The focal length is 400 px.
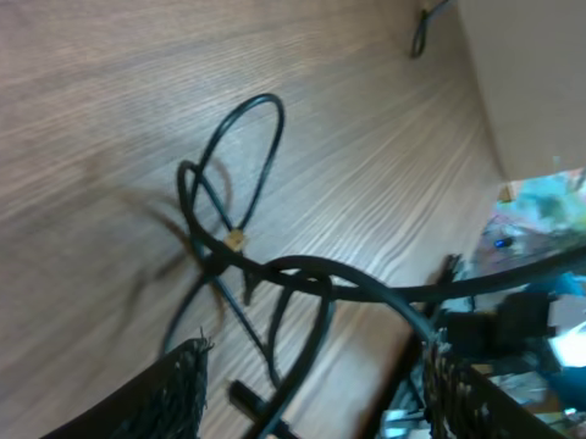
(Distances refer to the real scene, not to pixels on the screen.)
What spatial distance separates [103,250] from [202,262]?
0.230 feet

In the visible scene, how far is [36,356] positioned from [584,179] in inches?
102.04

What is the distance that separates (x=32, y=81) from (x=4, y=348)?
0.486 feet

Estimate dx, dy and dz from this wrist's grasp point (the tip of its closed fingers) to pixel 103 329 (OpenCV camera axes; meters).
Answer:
(-0.121, 0.033, 0.154)

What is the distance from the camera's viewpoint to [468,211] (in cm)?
69.3

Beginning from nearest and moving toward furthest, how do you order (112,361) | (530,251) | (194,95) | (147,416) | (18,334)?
(147,416) → (18,334) → (112,361) → (194,95) → (530,251)

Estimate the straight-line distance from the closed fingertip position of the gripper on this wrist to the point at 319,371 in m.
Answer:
0.306

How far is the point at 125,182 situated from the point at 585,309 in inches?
17.57

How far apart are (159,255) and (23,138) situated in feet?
0.339

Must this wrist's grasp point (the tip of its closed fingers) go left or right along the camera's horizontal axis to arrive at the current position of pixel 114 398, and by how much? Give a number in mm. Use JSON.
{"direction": "left", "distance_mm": 35}

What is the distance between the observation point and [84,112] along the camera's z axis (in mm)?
255

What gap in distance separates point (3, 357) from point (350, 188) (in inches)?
13.15

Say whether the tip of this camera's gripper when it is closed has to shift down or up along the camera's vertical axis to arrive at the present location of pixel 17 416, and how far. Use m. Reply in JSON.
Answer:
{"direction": "down", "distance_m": 0.069}

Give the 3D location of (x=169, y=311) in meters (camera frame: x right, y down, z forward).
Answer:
(-0.085, 0.064, 0.280)

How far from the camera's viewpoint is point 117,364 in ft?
0.831

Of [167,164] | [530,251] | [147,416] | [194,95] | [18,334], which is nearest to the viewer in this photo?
[147,416]

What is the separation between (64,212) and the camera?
0.241m

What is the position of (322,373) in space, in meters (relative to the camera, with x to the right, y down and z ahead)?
(0.030, 0.150, 0.383)

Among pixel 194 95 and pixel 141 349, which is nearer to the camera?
pixel 141 349

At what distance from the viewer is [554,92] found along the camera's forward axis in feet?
2.393

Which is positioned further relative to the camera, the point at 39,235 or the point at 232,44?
the point at 232,44

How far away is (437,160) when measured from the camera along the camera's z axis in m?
0.619

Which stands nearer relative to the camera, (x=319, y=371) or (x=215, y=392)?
(x=215, y=392)

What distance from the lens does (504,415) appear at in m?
0.059

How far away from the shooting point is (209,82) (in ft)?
1.060

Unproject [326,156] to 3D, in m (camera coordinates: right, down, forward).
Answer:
(0.036, -0.067, 0.421)

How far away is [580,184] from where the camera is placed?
2.113m
